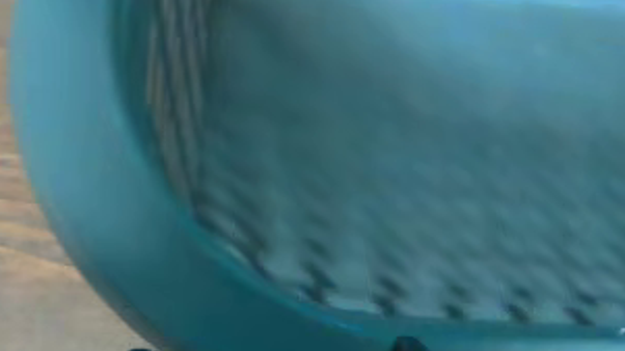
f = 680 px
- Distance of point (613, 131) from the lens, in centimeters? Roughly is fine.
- 43 centimetres.
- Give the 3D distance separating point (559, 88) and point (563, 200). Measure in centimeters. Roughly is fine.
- 7 centimetres.
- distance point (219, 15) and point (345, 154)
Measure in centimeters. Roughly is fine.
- 11 centimetres.
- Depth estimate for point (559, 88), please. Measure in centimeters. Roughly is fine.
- 43 centimetres.
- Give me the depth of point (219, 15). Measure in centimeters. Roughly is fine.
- 39 centimetres.
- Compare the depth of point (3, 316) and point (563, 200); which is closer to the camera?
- Point (3, 316).
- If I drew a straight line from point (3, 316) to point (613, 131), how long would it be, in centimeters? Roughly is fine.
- 37 centimetres.
